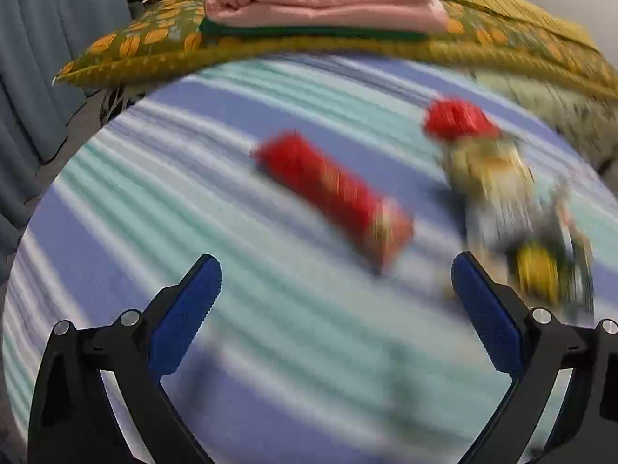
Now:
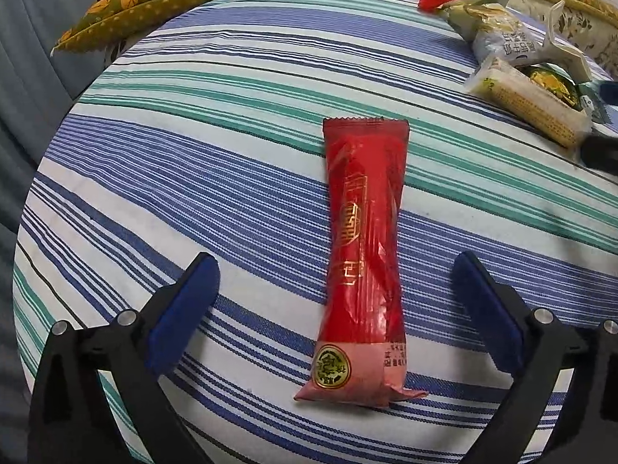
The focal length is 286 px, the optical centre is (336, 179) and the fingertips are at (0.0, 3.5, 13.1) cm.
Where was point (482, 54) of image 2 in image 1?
[472, 223]
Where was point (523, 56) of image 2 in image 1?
[515, 233]
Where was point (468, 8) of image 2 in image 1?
[471, 158]
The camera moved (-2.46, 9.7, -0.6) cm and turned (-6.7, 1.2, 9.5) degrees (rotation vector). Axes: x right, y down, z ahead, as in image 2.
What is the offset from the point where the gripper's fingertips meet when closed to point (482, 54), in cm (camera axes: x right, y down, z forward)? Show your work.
In image 1: (472, 223)
Lens distortion: too large to triangulate
Estimated depth ≈ 19.4 cm
Right of the camera ≈ 11.8 cm
Down from the camera ≈ -10.1 cm
Offset = (right, down, depth) - fingertips = (11.8, -10.1, 19.4) - (0.0, 3.5, 13.1) = (11.8, -13.6, 6.3) cm
Would the fingertips close on that exact spot? no
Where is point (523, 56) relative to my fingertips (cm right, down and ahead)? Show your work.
In image 1: (515, 233)
Lens distortion: too large to triangulate
Estimated depth ≈ 18.5 cm
Right of the camera ≈ 15.6 cm
Down from the camera ≈ -10.3 cm
Offset = (right, down, depth) - fingertips = (15.6, -10.3, 18.5) - (0.0, 3.5, 13.1) = (15.6, -13.8, 5.4) cm
Would the fingertips close on that exact spot? no
